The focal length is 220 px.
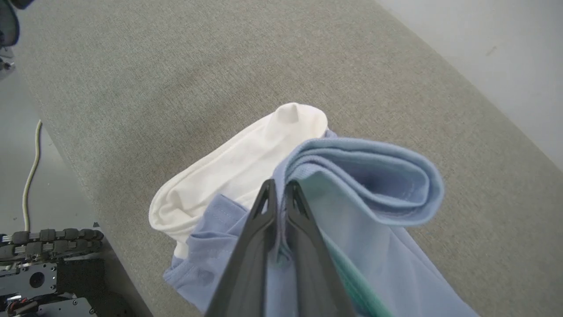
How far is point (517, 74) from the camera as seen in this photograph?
345 millimetres

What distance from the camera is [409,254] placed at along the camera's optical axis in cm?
18.9

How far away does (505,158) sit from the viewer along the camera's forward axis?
0.833ft

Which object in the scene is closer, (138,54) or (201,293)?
(201,293)

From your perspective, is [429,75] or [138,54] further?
[429,75]

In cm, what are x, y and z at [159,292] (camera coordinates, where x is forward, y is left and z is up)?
(18.8, 10.7, -12.0)

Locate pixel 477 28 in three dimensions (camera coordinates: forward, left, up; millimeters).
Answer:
(354, -340, 221)

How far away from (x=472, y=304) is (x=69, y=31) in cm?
53.9

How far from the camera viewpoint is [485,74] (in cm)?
38.3

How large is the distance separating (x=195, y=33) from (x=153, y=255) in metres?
0.248

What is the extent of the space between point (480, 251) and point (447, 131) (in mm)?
132

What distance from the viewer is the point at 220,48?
0.255 meters

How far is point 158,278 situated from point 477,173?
346mm

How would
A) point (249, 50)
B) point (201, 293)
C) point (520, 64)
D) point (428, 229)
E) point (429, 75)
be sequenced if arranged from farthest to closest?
point (520, 64)
point (429, 75)
point (249, 50)
point (428, 229)
point (201, 293)

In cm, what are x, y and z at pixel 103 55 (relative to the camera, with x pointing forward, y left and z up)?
(24.5, 20.6, 11.9)

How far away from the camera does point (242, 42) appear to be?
0.260 m

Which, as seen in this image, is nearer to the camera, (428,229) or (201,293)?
(201,293)

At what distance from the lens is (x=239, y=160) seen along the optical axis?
8.23 inches

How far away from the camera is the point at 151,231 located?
20.0 centimetres

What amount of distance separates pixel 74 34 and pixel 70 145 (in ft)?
0.495

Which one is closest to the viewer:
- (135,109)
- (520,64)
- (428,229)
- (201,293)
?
(201,293)

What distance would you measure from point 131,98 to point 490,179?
41.1cm

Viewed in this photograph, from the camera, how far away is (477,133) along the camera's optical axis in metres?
0.263
